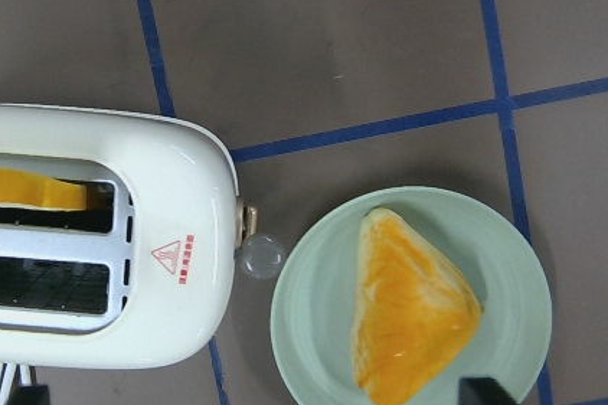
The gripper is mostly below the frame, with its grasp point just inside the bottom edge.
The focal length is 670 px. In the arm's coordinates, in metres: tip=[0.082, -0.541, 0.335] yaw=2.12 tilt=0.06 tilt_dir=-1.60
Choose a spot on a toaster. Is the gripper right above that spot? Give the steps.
Toaster: pixel (118, 283)
Where the gripper would land: (242, 245)
Offset right in the picture: about -0.063 m
Offset up in the picture: about -0.019 m
Picture right, in the arm's axes = (cos(yaw), sin(yaw)) = (cos(2.12), sin(2.12)) = (-0.522, 0.853)
Picture up, in the arm's axes = (-sin(yaw), cos(yaw)) = (-0.853, -0.522)
Move = offset right * picture right + offset up * picture up = -0.063 * (-0.522, 0.853) + (-0.019) * (-0.853, -0.522) = (0.049, -0.044) m
Goal = tip + move = (0.082, -0.541) + (0.049, -0.044) = (0.131, -0.585) m
Distance to move = sqrt(0.049^2 + (-0.044)^2) = 0.066 m
Lined up (within 0.02 m)? 0.066 >= 0.02, so no
